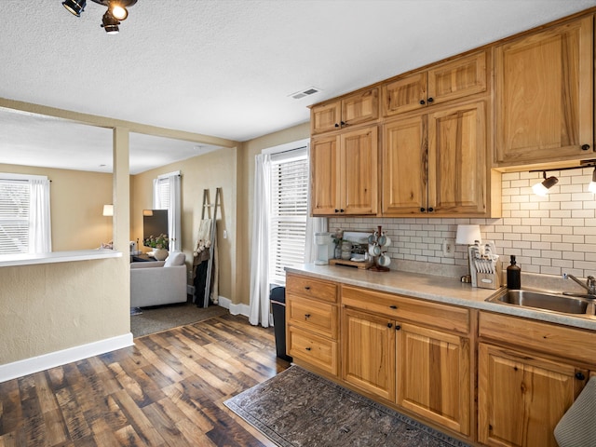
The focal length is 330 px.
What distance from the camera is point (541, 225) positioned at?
2.16m

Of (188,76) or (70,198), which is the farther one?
(70,198)

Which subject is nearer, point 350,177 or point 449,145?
point 449,145

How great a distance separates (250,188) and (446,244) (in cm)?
280

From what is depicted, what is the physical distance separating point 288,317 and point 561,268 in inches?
81.9

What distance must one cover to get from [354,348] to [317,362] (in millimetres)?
448

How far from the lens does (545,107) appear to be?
6.10 feet

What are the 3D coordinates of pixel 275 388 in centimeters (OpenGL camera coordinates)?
(-19, -135, -267)

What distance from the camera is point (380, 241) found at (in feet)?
9.34

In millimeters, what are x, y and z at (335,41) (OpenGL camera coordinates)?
(231, 1115, -2008)

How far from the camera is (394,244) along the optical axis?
294 centimetres

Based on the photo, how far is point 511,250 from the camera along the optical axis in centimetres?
228

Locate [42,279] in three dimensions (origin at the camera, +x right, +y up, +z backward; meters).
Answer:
(-2.45, -0.54, -3.14)

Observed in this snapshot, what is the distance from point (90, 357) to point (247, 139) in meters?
3.12

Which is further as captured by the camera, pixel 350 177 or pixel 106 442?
pixel 350 177

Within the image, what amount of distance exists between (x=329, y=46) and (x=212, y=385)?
2.72m

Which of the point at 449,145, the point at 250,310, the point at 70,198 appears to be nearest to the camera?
the point at 449,145

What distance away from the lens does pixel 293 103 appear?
10.2 ft

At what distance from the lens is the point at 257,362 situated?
10.4ft

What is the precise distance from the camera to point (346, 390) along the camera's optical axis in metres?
2.64

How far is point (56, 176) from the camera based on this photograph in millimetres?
7035

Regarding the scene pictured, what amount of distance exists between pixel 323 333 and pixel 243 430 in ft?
3.00

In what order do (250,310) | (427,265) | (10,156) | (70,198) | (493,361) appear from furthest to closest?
1. (70,198)
2. (10,156)
3. (250,310)
4. (427,265)
5. (493,361)
